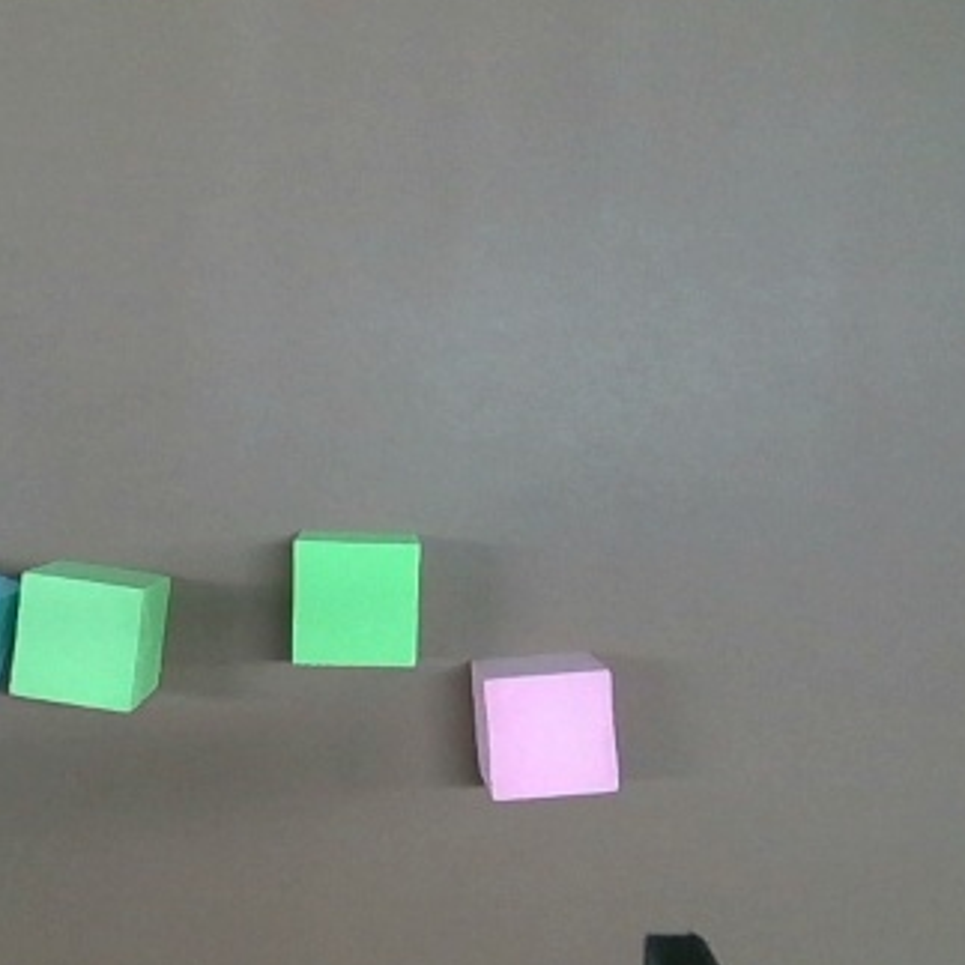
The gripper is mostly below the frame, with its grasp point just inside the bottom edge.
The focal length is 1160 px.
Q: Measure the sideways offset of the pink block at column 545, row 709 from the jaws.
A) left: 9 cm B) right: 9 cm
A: B
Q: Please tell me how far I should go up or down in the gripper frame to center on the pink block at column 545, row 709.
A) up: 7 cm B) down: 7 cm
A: B
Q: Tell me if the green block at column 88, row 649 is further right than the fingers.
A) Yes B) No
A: B
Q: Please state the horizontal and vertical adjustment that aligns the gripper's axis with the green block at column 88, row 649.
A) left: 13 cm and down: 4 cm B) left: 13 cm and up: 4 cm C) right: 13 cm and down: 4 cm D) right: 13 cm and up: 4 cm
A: A
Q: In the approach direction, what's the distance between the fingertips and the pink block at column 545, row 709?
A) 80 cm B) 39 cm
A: B
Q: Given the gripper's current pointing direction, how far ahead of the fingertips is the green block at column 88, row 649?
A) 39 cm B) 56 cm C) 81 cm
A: A
